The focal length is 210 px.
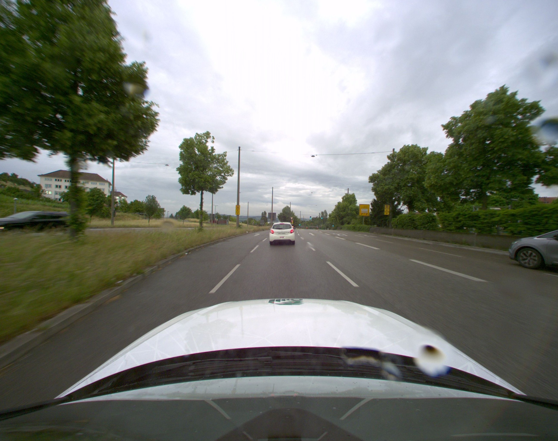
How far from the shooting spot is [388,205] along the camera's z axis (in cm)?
2828

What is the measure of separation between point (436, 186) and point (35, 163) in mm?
22427

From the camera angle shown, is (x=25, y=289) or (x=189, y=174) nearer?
(x=25, y=289)

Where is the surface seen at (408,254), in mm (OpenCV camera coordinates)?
(5830, 1597, 9680)

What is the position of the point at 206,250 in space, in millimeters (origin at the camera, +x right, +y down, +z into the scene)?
(-4122, 1683, 11264)

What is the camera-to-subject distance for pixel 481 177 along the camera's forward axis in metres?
15.0

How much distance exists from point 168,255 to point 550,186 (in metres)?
23.0

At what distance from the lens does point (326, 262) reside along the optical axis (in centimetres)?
761

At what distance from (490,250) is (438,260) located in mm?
6378

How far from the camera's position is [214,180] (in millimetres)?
17513

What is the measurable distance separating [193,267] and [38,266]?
11.3ft

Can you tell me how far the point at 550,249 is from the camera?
667cm

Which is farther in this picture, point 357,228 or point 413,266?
point 357,228

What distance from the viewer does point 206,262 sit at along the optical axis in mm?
7922

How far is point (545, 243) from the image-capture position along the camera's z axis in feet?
22.4

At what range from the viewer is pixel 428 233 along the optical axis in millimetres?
17448

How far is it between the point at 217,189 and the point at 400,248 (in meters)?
14.3

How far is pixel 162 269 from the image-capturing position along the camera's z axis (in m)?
6.88

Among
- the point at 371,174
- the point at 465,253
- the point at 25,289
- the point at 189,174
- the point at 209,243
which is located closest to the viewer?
the point at 25,289

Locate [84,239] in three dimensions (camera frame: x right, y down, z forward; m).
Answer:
(-7.28, 0.75, 7.66)

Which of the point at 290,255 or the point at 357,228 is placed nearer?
the point at 290,255

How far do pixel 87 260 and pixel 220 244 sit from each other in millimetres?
9049

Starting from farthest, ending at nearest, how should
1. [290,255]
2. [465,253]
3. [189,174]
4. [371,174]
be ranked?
1. [371,174]
2. [189,174]
3. [465,253]
4. [290,255]
